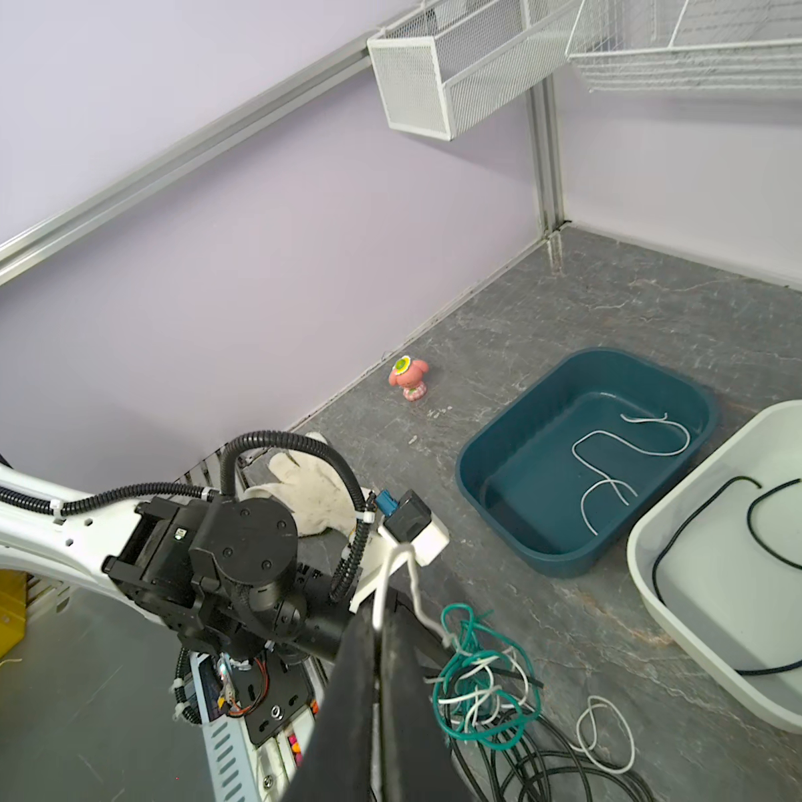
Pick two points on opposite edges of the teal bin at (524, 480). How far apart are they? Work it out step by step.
Real span ≈ 24.3 cm
Edges: (498, 533), (672, 372)
Apparent span = √((672 − 498)² + (533 − 372)²) = 237 px
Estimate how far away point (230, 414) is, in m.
0.73
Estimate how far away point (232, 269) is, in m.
0.64
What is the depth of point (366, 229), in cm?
70.8
